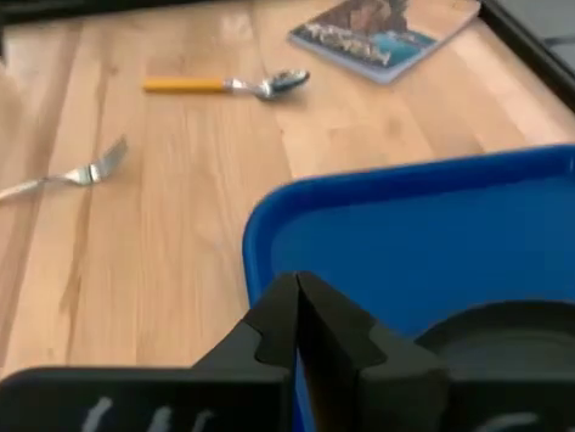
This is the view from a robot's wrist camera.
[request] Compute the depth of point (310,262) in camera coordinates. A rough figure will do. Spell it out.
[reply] three hundred ten millimetres
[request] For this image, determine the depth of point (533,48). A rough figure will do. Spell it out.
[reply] four hundred seventy-three millimetres
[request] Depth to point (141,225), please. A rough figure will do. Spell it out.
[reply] three hundred twenty-seven millimetres
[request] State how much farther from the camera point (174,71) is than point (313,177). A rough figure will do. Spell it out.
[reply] ninety-seven millimetres
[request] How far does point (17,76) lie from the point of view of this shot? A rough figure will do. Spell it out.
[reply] four hundred fifty-three millimetres
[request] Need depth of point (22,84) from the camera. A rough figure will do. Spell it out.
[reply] four hundred forty-three millimetres
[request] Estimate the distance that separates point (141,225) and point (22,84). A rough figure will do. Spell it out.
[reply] two hundred eighty millimetres
